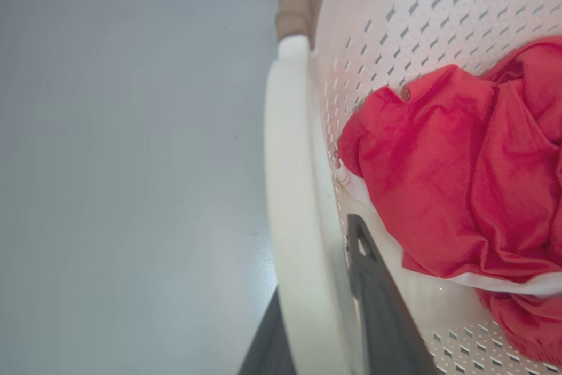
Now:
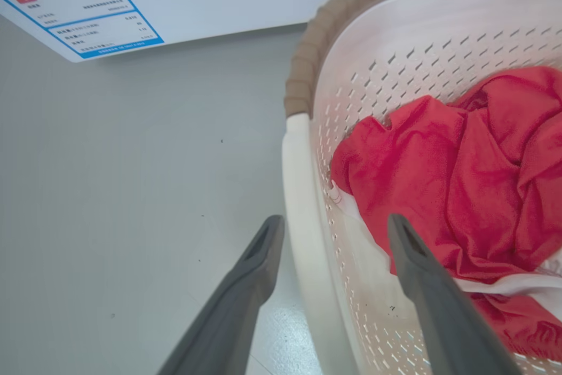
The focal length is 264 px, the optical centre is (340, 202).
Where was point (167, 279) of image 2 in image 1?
[176, 92]
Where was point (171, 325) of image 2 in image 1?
[178, 124]
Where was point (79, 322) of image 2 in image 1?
[111, 117]
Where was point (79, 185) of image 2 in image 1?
[115, 21]
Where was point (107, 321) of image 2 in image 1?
[131, 118]
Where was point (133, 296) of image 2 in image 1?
[151, 101]
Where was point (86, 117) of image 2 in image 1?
out of view
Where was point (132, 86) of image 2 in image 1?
out of view
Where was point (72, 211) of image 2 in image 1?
[109, 39]
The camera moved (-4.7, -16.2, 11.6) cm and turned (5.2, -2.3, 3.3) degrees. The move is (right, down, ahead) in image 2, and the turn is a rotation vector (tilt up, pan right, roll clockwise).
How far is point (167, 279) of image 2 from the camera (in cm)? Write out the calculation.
Match in image 1: (176, 92)
Lens distortion: small
Corrected for the turn = (176, 92) rotated by (-5.2, 2.3, -3.3) degrees = (190, 130)
Disparity in y = 130 - 279 = -149 px
Pixels from centre = 130 - 202 = -72 px
Depth = (focal length * move down - pixels from centre * move ahead) / disparity = (264 * (-16.2) - (-72) * 11.6) / (-149) = (-4276.8 - (-835.2)) / (-149) = -3441.6 / (-149) = 23.1 cm
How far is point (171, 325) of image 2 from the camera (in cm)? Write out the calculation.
Match in image 1: (178, 124)
Lens distortion: small
Corrected for the turn = (178, 124) rotated by (-5.2, 2.3, -3.3) degrees = (192, 160)
Disparity in y = 160 - 325 = -165 px
Pixels from centre = 160 - 202 = -42 px
Depth = (focal length * move down - pixels from centre * move ahead) / disparity = (264 * (-16.2) - (-42) * 11.6) / (-165) = (-4276.8 - (-487.2)) / (-165) = -3789.6 / (-165) = 23.0 cm
